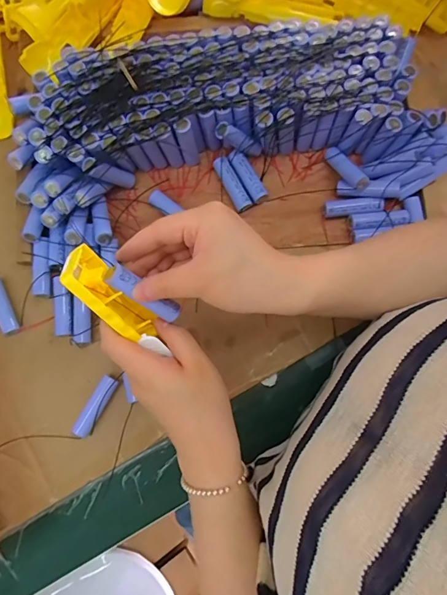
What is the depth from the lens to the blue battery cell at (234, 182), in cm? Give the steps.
Edge pixels: (216, 158), (246, 209)
Real size parallel to the image plane ≈ 6.8 cm
Apparent size = √((246 - 216)² + (209 - 158)²) = 59 px
Focal length ≈ 410 px
Depth = focal length × real size / apparent size = 410 × 6.8 / 59 = 47.3 cm
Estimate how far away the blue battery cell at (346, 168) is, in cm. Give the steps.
Edge pixels: (326, 149), (364, 187)
Real size parallel to the image plane ≈ 6.1 cm
Apparent size = √((364 - 326)² + (187 - 149)²) = 54 px
Depth = focal length × real size / apparent size = 410 × 6.1 / 54 = 46.3 cm
